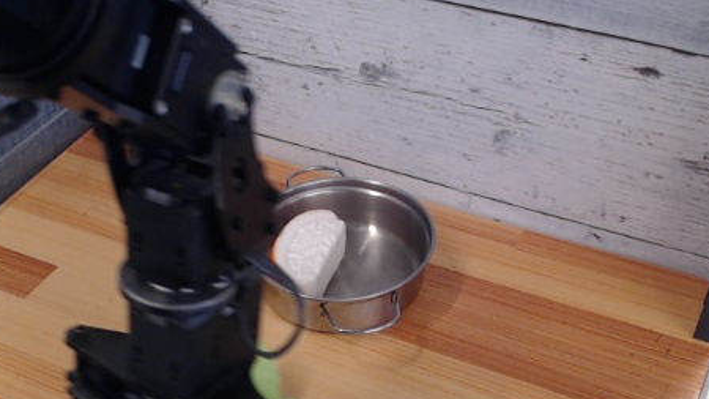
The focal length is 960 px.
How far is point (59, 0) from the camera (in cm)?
20.5
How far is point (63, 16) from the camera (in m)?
0.204
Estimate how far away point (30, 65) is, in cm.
21.1
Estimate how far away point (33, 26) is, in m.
0.202
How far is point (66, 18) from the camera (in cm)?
20.4
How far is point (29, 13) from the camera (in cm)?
20.0
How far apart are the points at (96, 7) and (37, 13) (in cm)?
1.4
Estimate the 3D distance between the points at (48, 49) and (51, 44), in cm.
0.2
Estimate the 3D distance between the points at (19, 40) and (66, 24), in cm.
1.2
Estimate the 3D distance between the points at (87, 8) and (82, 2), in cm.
0.2
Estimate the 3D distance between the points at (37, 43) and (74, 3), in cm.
1.2
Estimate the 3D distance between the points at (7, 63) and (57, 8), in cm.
1.7
